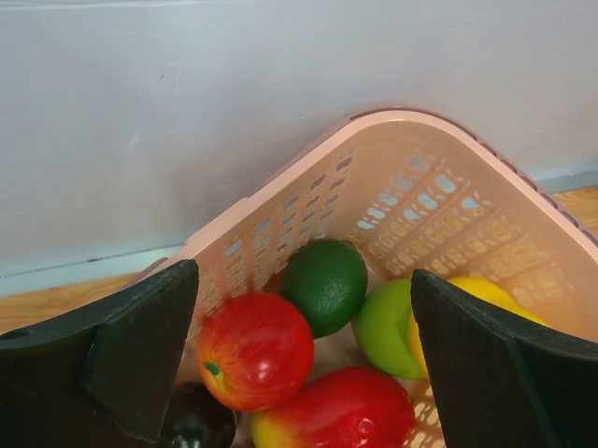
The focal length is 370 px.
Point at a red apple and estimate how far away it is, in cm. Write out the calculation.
Location: (256, 340)
Edge pixels: (199, 368), (311, 334)
Apparent size = sqrt((311 - 199)**2 + (368 - 334)**2) = 117 px
Real size ~ 7.8 cm
Distance from the camera = focal length * real size / apparent size = 370 * 7.8 / 117 = 24.7 cm
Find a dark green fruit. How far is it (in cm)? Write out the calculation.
Location: (324, 277)
Edge pixels: (301, 249), (353, 316)
Apparent size = sqrt((353 - 301)**2 + (316 - 249)**2) = 85 px
Real size ~ 6.8 cm
Distance from the camera = focal length * real size / apparent size = 370 * 6.8 / 85 = 29.6 cm
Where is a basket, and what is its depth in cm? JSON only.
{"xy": [399, 181], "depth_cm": 26.0}
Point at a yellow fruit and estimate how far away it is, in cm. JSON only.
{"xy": [484, 289], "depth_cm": 24.6}
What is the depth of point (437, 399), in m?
0.12
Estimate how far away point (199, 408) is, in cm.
23.9
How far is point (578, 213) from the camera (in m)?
0.43
